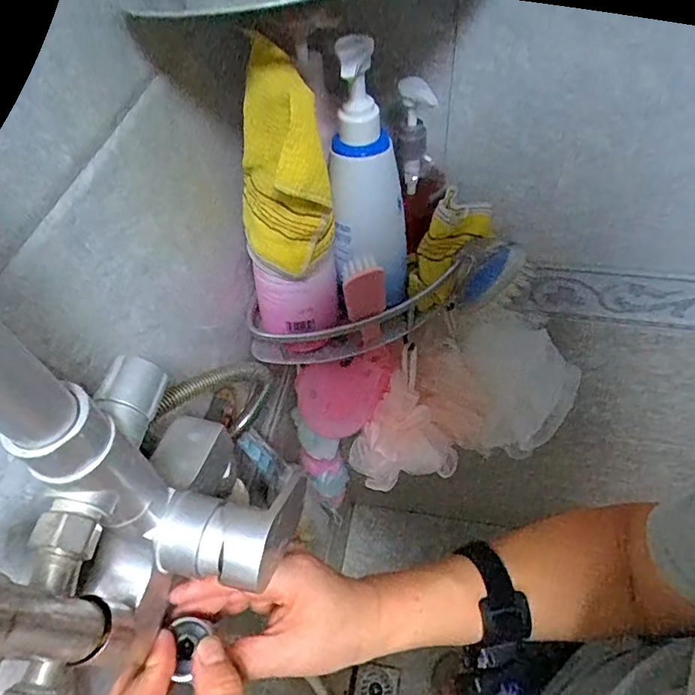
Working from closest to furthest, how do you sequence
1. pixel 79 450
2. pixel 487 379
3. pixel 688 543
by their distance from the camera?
pixel 79 450, pixel 688 543, pixel 487 379

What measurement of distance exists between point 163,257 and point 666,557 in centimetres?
36.7

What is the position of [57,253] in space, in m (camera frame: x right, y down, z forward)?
(-0.134, -0.044, 0.233)

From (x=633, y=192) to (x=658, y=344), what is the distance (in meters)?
0.23

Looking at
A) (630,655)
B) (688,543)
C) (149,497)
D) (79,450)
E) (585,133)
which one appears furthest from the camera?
(585,133)

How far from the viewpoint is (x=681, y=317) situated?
559 mm

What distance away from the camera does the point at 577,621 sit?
0.36 metres

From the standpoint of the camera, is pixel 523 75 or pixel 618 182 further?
pixel 618 182

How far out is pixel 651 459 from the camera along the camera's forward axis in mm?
825

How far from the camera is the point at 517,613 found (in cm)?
35.5

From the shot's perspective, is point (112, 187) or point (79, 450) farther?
point (112, 187)

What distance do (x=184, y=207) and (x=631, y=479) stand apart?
0.89 meters

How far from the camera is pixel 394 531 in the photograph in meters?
1.25

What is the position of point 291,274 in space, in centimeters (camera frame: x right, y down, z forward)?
(-4.3, -5.6, 38.5)

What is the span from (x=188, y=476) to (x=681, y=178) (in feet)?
1.53

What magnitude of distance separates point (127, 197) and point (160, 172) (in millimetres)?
39

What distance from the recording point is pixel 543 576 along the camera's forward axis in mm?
358

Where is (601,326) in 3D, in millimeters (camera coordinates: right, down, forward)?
(302, -25, 597)

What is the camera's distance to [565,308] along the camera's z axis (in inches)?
22.81

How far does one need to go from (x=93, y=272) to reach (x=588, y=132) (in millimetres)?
365

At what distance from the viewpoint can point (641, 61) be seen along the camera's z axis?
0.950 ft

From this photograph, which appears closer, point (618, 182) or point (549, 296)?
point (618, 182)

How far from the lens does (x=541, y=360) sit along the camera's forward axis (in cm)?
52.4
